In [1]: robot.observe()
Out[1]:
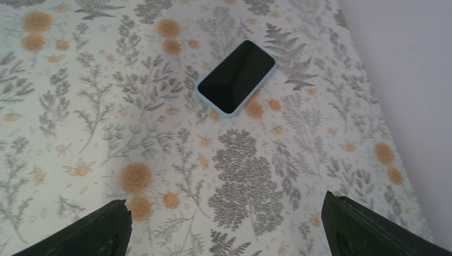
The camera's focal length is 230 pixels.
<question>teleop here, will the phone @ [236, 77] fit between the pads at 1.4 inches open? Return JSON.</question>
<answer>{"value": false}</answer>
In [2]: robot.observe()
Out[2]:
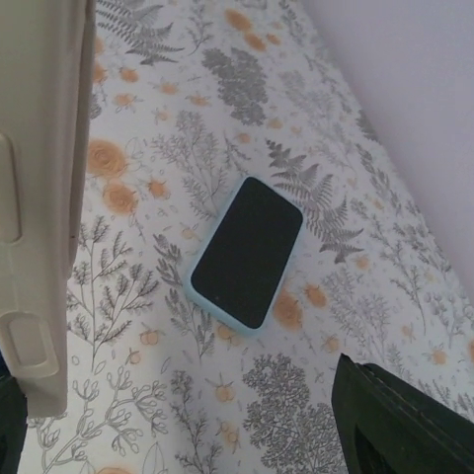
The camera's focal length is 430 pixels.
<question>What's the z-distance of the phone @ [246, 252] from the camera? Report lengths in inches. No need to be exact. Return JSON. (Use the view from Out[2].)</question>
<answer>{"value_in": 14}</answer>
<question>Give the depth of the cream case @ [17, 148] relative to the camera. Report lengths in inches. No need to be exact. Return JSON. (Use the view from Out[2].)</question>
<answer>{"value_in": 2}</answer>
